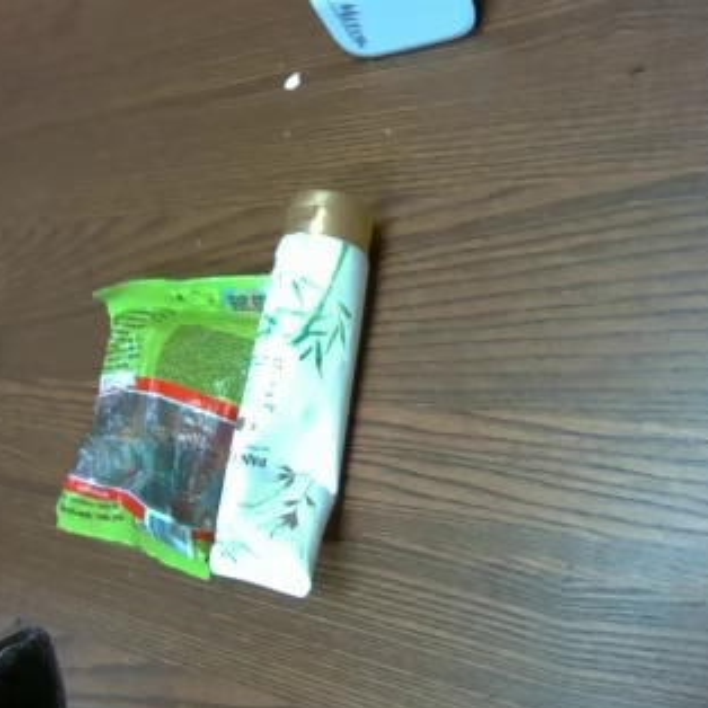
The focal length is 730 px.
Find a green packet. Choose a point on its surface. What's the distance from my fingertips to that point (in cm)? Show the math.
Where the fingertips would meet: pixel (408, 670), depth ~ 9.5 cm
Green packet: pixel (143, 483), depth ~ 42.2 cm
Forward = object depth - fingertip depth = 42.2 - 9.5 = 32.7 cm
Right of the fingertips ~ -15.4 cm
Down from the fingertips ~ 1.2 cm
Distance = sqrt(forward**2 + right**2 + down**2) = sqrt(32.7**2 + (-15.4)**2 + 1.2**2) = 36.2 cm
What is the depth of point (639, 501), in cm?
32.5
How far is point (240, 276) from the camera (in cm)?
46.1
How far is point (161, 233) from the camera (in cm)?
50.3
